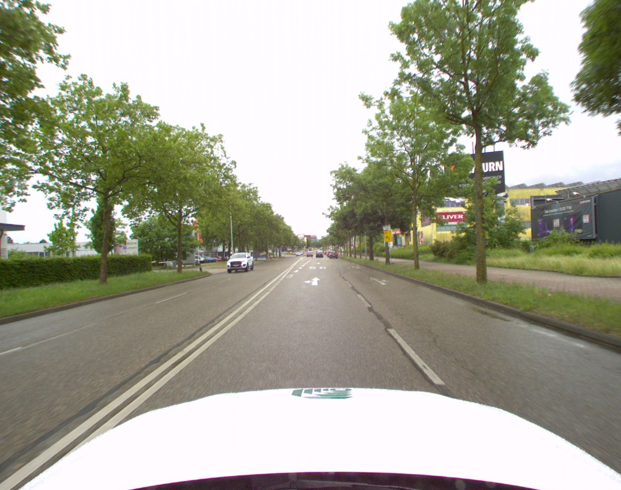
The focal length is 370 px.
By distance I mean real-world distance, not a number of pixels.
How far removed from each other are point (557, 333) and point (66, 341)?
9.30 meters

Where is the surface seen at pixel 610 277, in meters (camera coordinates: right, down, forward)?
(11.69, 1.24, 14.02)

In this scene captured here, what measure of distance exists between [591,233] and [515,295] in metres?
24.7

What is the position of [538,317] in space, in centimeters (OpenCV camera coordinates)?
(486, 153, 769)

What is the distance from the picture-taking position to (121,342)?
261 inches

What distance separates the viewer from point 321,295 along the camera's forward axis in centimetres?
1284

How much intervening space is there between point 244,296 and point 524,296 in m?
8.76

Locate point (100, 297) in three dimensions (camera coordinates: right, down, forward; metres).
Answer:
(-8.82, 2.17, 15.45)

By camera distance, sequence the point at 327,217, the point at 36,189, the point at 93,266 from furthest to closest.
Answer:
the point at 327,217 → the point at 93,266 → the point at 36,189

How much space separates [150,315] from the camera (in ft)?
32.6

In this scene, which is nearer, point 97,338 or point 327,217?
point 97,338

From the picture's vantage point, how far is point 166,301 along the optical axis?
13.0 m

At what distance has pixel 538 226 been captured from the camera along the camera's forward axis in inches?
1367

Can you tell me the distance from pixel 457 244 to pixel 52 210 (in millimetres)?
29414

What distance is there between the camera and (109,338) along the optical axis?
280 inches

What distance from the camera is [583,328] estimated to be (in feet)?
20.9

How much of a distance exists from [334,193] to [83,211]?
17281 millimetres

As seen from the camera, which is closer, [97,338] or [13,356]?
[13,356]

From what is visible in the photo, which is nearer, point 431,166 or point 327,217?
point 431,166

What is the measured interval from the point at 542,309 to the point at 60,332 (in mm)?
10759

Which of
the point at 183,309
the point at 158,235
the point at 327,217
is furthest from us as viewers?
the point at 327,217

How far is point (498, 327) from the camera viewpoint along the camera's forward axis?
23.3ft

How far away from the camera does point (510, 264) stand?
2224 cm
